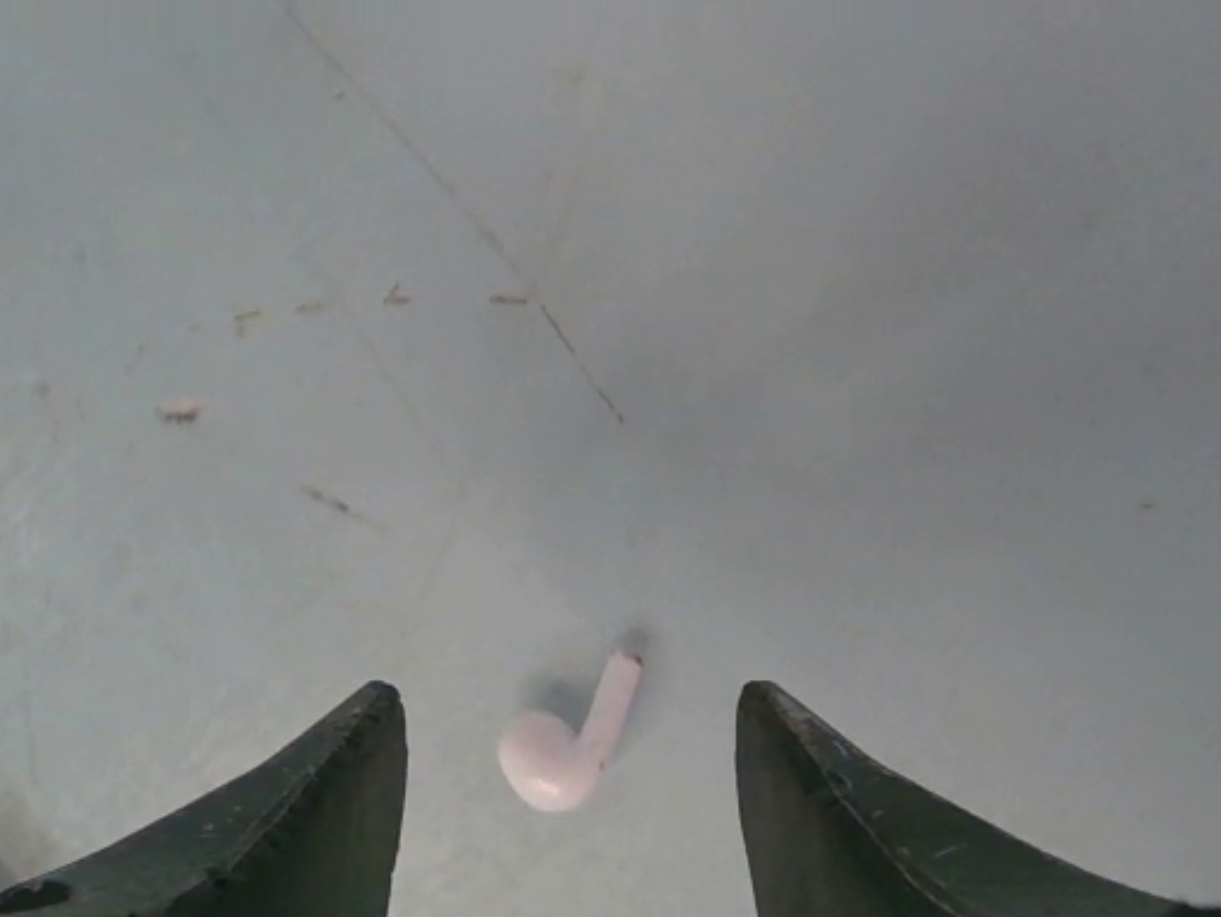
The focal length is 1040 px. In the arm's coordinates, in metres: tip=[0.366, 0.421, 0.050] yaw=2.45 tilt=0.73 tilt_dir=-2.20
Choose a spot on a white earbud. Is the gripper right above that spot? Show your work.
White earbud: at (551, 758)
Where the gripper would land: (581, 644)
Error right in the image ≈ -0.005 m
Error up in the image ≈ -0.018 m
Image right, in the arm's axes = (cos(yaw), sin(yaw)) = (cos(2.45), sin(2.45)) = (-0.770, 0.638)
Image up, in the arm's axes = (-sin(yaw), cos(yaw)) = (-0.638, -0.770)
Move = error right * image right + error up * image up = -0.005 * (-0.770, 0.638) + (-0.018) * (-0.638, -0.770) = (0.015, 0.011) m
Goal = tip + move = (0.366, 0.421) + (0.015, 0.011) = (0.381, 0.432) m
Distance to move = sqrt(0.015^2 + 0.011^2) = 0.019 m
Lined up (within 0.02 m)? 0.019 < 0.02, so yes
